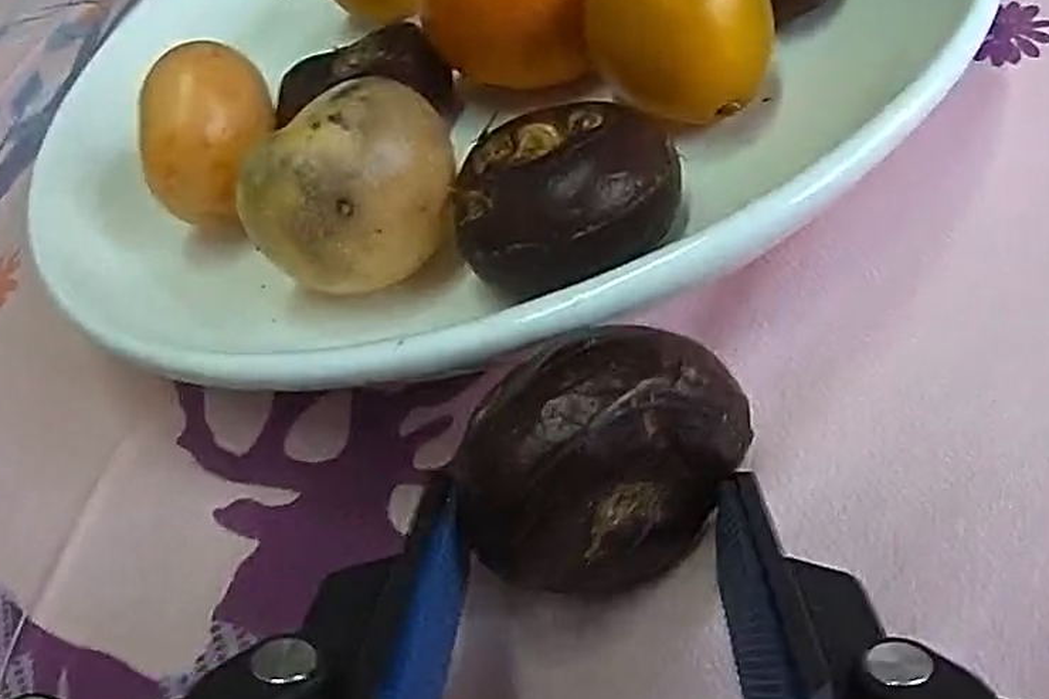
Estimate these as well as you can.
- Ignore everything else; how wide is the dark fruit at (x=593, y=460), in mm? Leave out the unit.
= 35
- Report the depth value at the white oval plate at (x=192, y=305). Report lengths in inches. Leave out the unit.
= 7.0
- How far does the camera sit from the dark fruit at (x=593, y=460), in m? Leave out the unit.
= 0.112
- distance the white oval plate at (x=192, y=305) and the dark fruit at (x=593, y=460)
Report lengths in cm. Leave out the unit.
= 11.2
